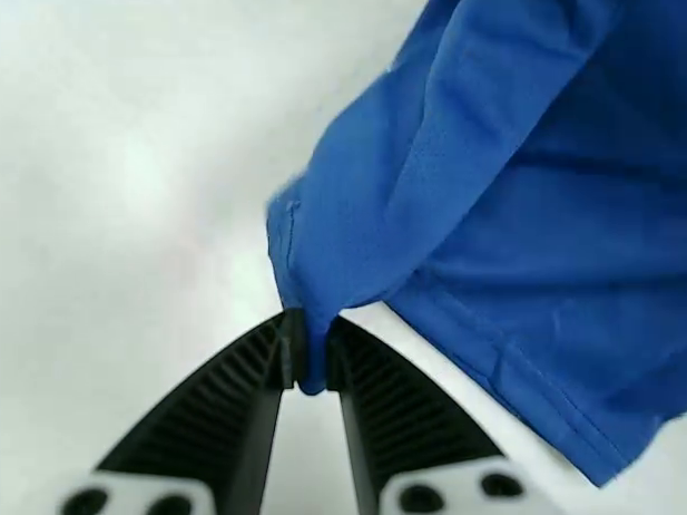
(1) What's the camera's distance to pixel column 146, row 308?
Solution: 25.0 cm
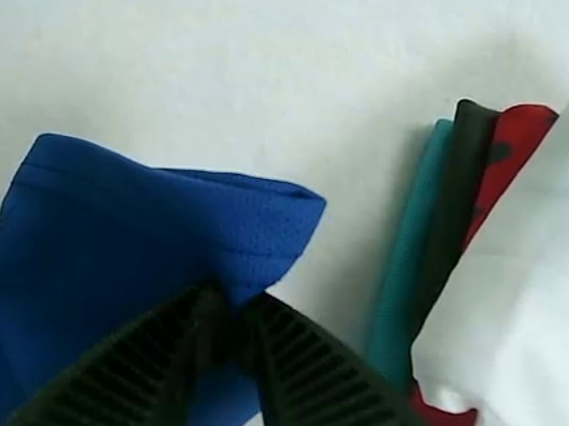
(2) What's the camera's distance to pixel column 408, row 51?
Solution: 23.3 cm
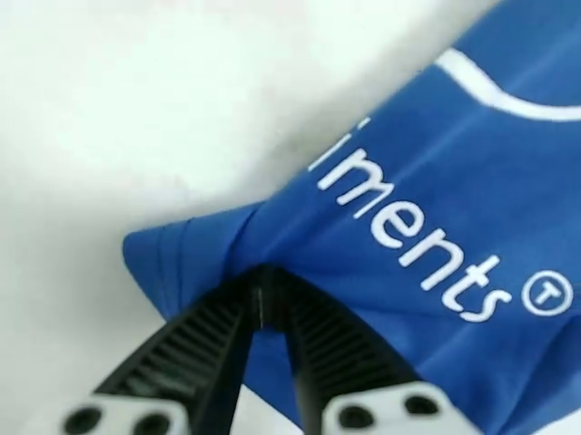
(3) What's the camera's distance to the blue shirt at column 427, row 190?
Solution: 10.4 cm
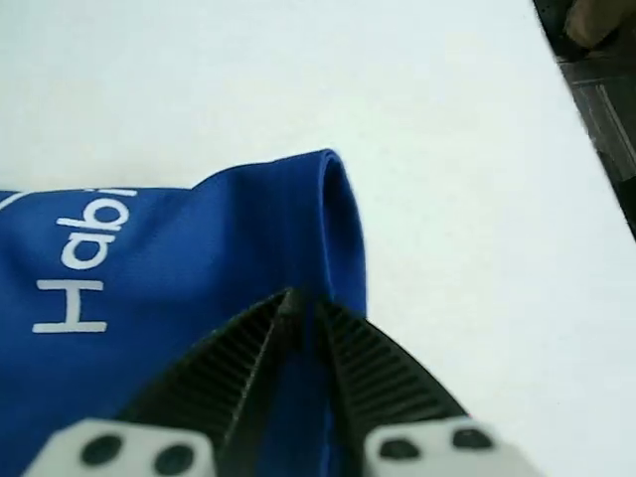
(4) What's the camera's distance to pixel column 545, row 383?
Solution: 24.6 cm
